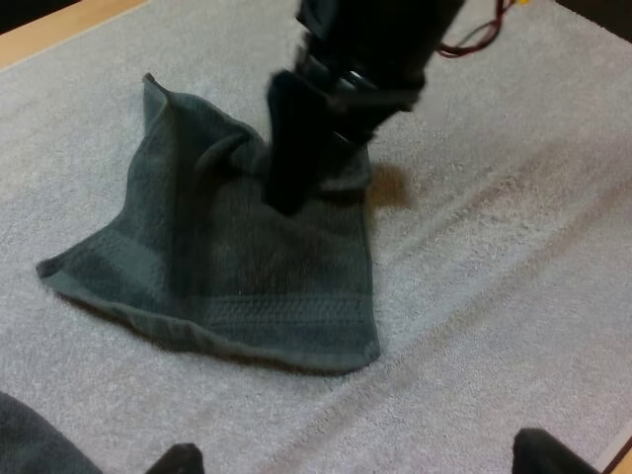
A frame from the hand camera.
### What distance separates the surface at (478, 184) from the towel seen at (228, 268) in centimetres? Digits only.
21.2

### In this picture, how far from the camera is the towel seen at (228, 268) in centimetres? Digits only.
43.9

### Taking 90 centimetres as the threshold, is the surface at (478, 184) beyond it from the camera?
no

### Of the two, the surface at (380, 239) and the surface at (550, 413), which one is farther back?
surface at (380, 239)

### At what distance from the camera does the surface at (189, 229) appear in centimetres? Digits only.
45.5

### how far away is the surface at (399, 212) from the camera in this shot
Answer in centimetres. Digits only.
47.5

